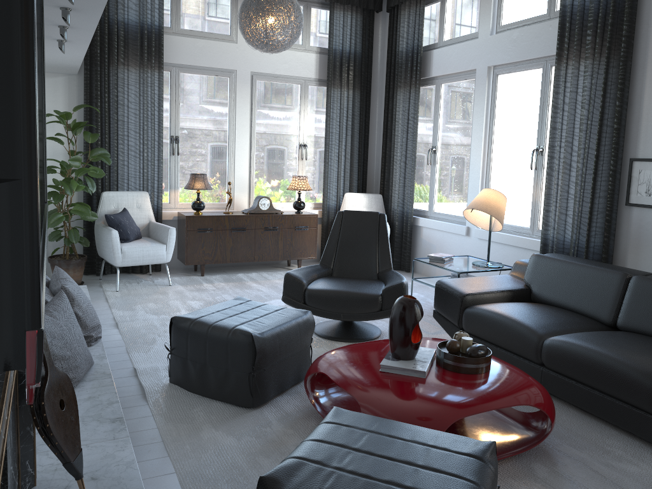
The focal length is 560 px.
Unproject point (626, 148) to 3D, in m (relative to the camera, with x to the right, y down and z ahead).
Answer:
(2.08, -0.51, 3.90)

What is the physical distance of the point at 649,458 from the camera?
236cm

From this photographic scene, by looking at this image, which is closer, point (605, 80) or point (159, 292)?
point (605, 80)

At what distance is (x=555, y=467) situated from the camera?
7.41 feet

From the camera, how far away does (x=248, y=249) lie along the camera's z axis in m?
5.69

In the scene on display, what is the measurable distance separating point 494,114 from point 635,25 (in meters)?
1.47

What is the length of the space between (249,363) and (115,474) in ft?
2.93

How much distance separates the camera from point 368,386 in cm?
231

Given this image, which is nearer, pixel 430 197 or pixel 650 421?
pixel 650 421

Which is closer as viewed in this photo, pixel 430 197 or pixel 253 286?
pixel 253 286

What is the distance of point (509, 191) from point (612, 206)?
1131 mm

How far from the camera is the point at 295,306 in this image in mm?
3707

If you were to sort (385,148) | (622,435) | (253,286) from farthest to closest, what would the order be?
1. (385,148)
2. (253,286)
3. (622,435)

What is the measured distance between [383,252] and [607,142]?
68.7 inches

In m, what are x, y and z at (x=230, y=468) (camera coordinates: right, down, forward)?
(-0.37, 0.96, 2.18)

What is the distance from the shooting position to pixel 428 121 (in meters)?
6.02

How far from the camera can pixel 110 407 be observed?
2.33m

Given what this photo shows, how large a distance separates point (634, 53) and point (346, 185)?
3.34 m

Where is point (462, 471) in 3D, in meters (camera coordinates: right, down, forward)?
(0.37, 0.68, 1.54)

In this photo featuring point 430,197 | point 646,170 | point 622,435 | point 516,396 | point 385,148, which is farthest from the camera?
point 385,148

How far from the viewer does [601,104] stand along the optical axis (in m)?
3.94

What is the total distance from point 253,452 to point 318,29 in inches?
199

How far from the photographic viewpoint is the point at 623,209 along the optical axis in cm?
393
